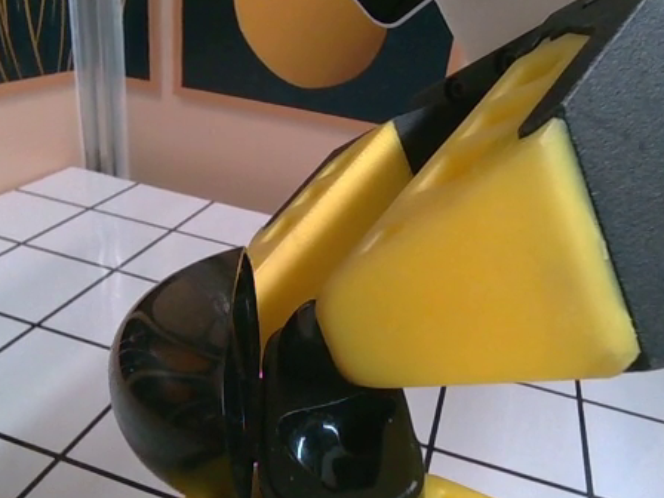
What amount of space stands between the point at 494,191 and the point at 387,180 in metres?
0.059

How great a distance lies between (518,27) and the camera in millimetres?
146

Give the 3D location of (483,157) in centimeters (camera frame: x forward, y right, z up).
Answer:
(8.0, 2.0, 1.2)

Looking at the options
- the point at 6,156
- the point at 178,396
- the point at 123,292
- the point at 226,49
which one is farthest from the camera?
the point at 226,49

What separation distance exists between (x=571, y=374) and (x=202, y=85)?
2.293 feet

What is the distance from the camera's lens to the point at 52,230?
1.872 ft

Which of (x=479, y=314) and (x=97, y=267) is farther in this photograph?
(x=97, y=267)

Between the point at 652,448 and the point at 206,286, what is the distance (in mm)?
421

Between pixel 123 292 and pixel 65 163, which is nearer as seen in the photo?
pixel 123 292

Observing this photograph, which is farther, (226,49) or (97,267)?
(226,49)

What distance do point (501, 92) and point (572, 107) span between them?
0.027 metres

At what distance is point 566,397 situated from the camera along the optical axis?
437 mm

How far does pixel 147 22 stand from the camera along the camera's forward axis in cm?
70.5

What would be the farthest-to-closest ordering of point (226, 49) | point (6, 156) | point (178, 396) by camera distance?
point (226, 49), point (6, 156), point (178, 396)

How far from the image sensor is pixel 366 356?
0.080 m

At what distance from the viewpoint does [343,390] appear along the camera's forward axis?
8.0cm

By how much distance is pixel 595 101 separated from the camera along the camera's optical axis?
0.248 feet

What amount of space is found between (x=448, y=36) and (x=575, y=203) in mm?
593

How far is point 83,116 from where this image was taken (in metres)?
0.738

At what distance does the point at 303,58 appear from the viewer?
669mm

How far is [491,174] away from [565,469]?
355 mm

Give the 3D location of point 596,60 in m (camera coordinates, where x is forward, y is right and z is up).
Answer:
(0.077, 0.034, 0.024)

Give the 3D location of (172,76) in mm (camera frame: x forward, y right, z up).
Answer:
(722, -192, 207)
